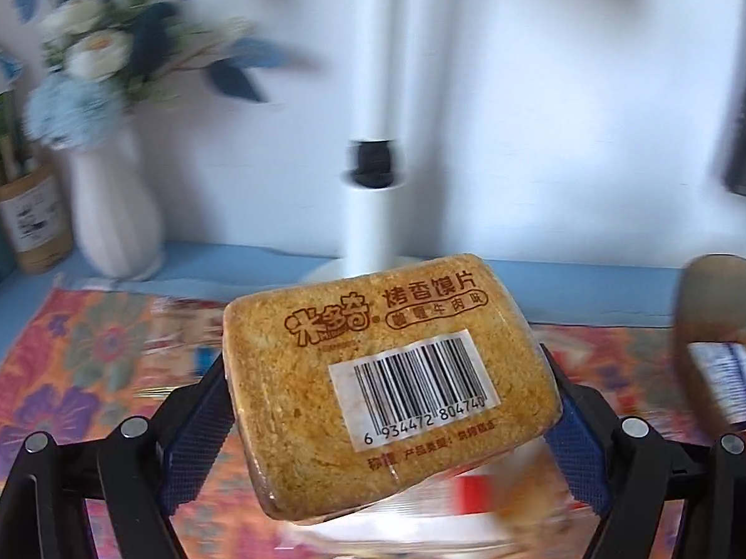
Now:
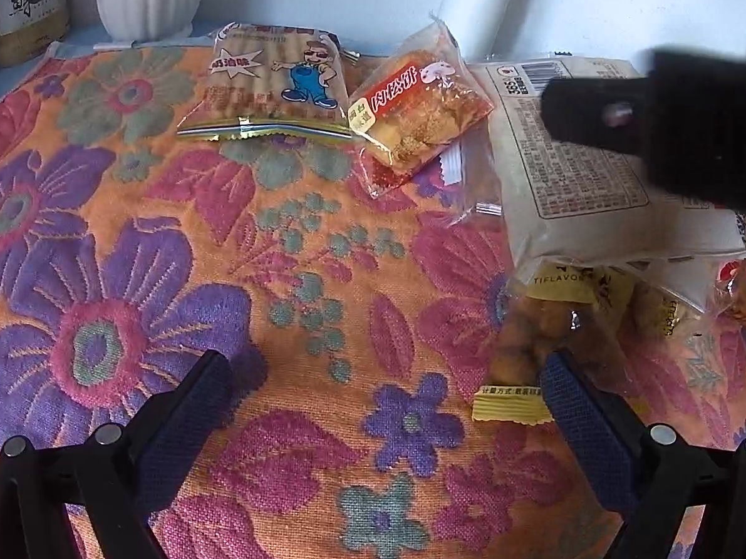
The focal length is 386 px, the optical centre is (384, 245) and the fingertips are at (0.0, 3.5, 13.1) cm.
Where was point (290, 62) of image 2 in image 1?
[197, 342]
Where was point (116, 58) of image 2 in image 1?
[100, 302]
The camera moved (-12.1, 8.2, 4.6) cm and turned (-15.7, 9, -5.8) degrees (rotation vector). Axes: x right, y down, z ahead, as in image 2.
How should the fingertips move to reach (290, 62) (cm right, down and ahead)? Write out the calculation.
Same point in image 1: (197, 342)
Lens distortion: too large to triangulate
Depth by eye ≈ 17.9 cm
Right of the camera ≈ -4.8 cm
Down from the camera ≈ -9.5 cm
Offset = (right, down, depth) - fingertips = (-4.8, -9.5, 17.9) - (0.0, 3.5, 13.1) = (-4.8, -13.0, 4.8) cm
Is that point where the fingertips would close? no
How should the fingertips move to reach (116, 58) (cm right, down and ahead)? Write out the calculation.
Same point in image 1: (100, 302)
Lens distortion: too large to triangulate
Depth by eye ≈ 20.1 cm
Right of the camera ≈ -19.0 cm
Down from the camera ≈ -13.3 cm
Offset = (right, down, depth) - fingertips = (-19.0, -13.3, 20.1) - (0.0, 3.5, 13.1) = (-19.0, -16.8, 7.0) cm
Is that point where the fingertips would close? no
